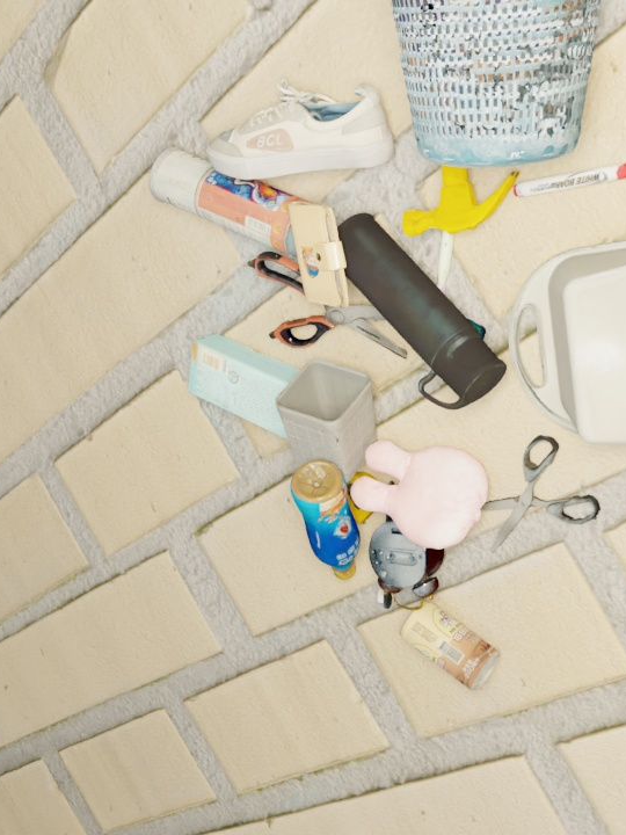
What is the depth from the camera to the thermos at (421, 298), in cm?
116.0
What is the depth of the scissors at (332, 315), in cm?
126.6
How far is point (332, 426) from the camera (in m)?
1.228
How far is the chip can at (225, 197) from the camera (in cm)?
128.3
